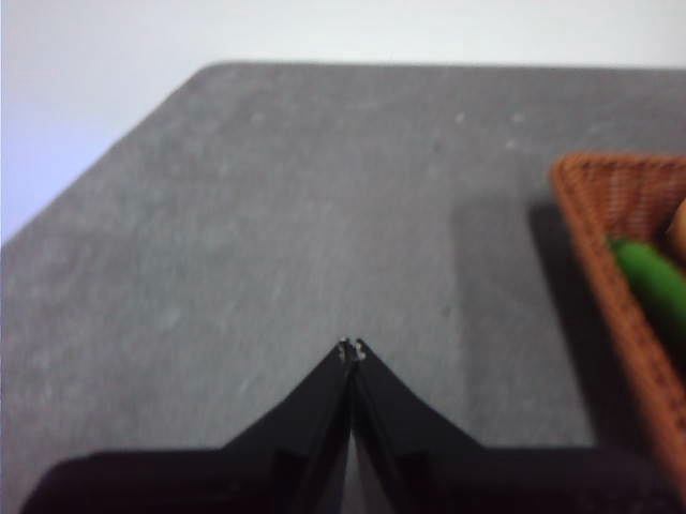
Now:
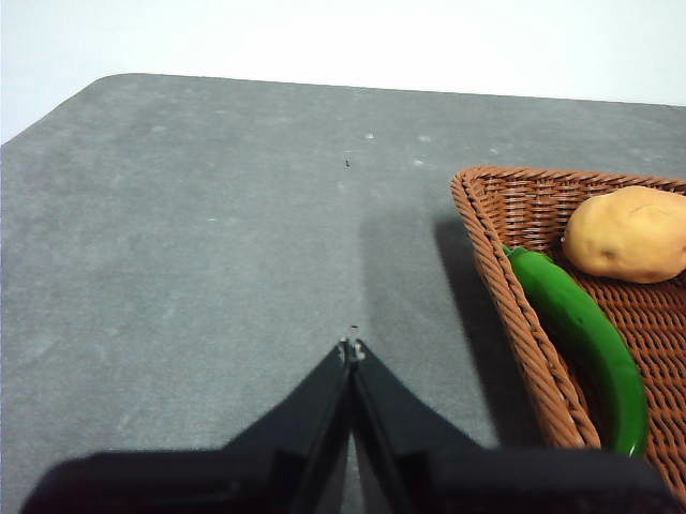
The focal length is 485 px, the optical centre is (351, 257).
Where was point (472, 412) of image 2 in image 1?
[566, 401]
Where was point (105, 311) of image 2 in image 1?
[222, 289]
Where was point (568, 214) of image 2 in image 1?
[675, 203]
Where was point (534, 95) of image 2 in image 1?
[638, 67]
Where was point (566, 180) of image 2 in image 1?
[674, 168]
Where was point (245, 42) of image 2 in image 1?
[336, 26]
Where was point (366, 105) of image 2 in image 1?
[455, 85]
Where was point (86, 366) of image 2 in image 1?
[210, 338]
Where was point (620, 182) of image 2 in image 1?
out of view
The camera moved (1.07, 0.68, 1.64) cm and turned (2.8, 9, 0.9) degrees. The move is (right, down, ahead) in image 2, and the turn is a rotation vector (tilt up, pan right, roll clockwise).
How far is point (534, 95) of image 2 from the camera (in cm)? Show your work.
Same point in image 1: (638, 67)
Lens distortion: small
With the camera's turn undone = (638, 67) rotated by (-2.8, -9, -0.9) degrees = (537, 103)
Shift in y = 103 − 95 = 8 px, too small to triangulate
Estimated depth ≈ 76.5 cm
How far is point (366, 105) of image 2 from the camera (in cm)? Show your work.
Same point in image 1: (455, 85)
Lens distortion: small
With the camera's turn undone = (455, 85) rotated by (-2.8, -9, -0.9) degrees = (374, 113)
Shift in x = 374 − 366 = 8 px, too small to triangulate
Estimated depth ≈ 66.7 cm
